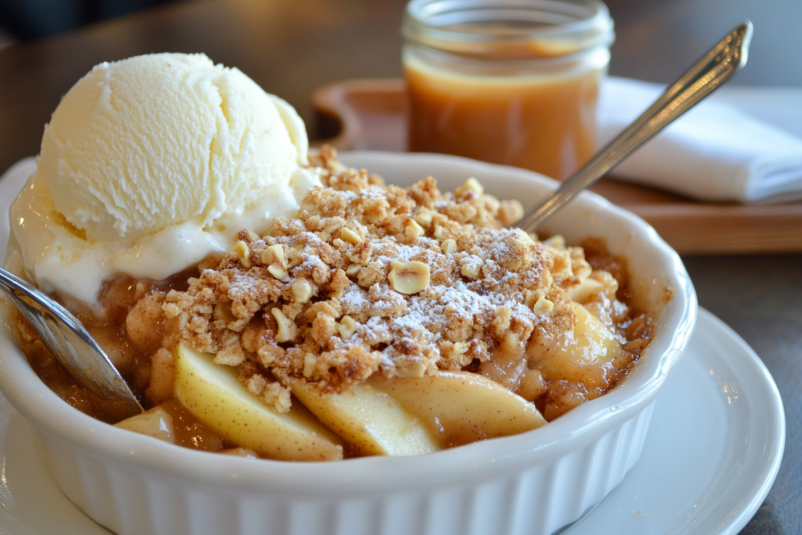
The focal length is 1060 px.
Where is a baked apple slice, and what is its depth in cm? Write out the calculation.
Position in the image: (461, 405)
Edges: (368, 382), (545, 422)
Apparent span = √((545 - 368)² + (422 - 382)²) = 181 px
Actual span ≈ 3.9 cm
Depth = focal length × actual span / apparent span = 1060 × 3.9 / 181 = 22.8 cm
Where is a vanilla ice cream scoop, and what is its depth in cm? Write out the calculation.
Position in the image: (155, 174)
Edges: (8, 249), (289, 107)
Apparent span = √((289 - 8)² + (249 - 107)²) = 315 px
Actual span ≈ 7.4 cm
Depth = focal length × actual span / apparent span = 1060 × 7.4 / 315 = 24.9 cm
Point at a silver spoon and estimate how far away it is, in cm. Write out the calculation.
Position in the image: (652, 119)
Edges: (524, 229), (751, 33)
Apparent span = √((751 - 524)² + (229 - 33)²) = 300 px
Actual span ≈ 8.0 cm
Depth = focal length × actual span / apparent span = 1060 × 8.0 / 300 = 28.3 cm
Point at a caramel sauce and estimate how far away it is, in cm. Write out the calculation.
Position in the image: (505, 118)
Edges: (409, 108), (593, 126)
Apparent span = √((593 - 409)² + (126 - 108)²) = 185 px
Actual span ≈ 6.6 cm
Depth = focal length × actual span / apparent span = 1060 × 6.6 / 185 = 37.8 cm
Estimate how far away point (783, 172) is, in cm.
36.9
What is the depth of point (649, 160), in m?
0.387
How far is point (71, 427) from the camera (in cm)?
21.6
